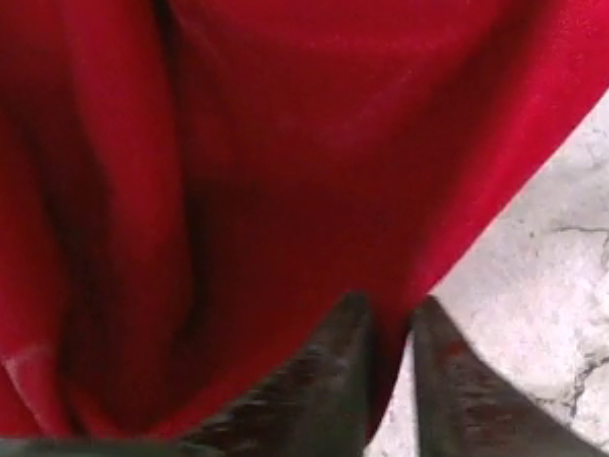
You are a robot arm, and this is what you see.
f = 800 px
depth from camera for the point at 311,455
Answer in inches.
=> 3.1 in
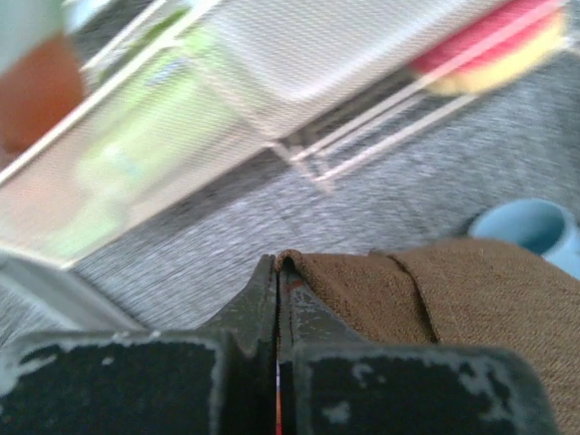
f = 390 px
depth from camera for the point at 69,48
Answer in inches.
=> 8.2 in
